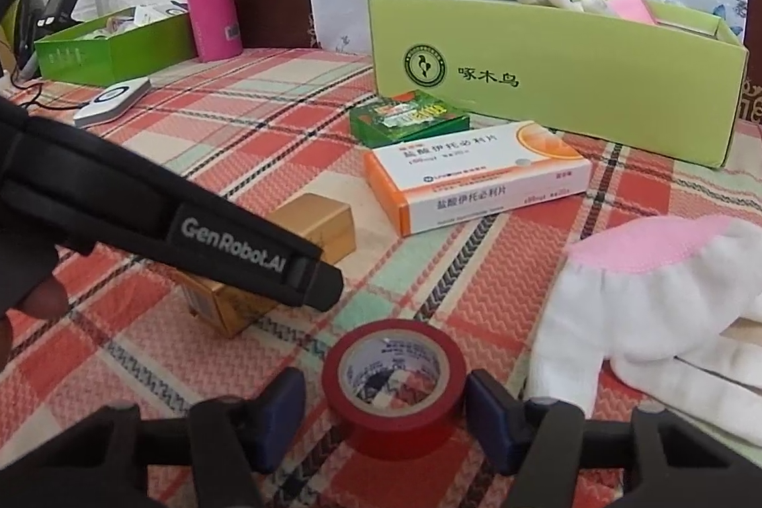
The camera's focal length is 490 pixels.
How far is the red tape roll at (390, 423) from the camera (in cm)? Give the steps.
Actual span: about 3.8 cm
Opposite edges: (323, 389), (463, 389)
Apparent span = 463 - 323 = 140 px
Distance from the camera = focal length * actual span / apparent span = 490 * 3.8 / 140 = 13.3 cm
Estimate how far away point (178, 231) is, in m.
0.095
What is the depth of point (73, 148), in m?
0.080
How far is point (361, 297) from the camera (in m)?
0.209
